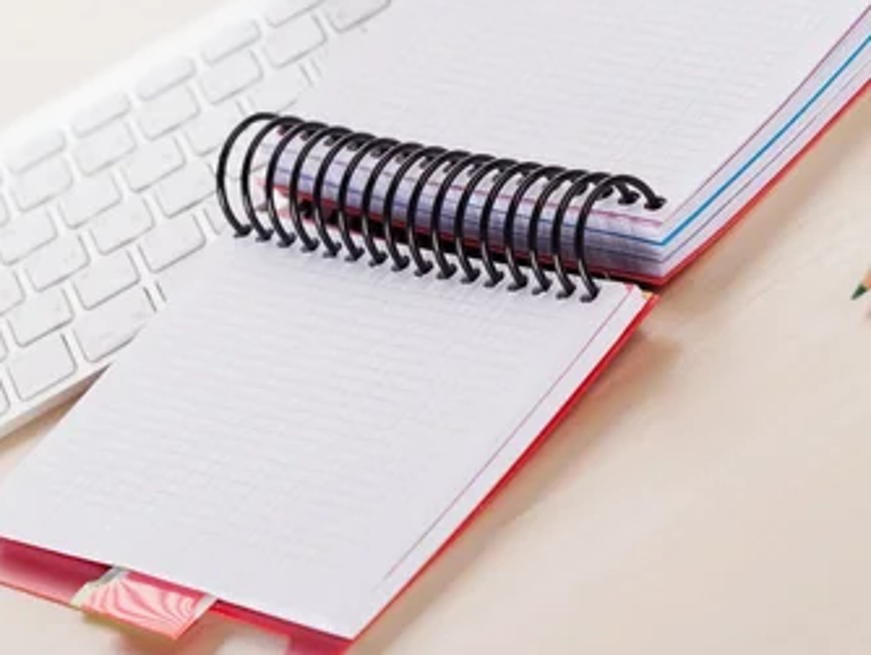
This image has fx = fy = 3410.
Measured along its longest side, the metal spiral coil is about 10.6 centimetres.
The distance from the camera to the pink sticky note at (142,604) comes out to 78.4 centimetres.
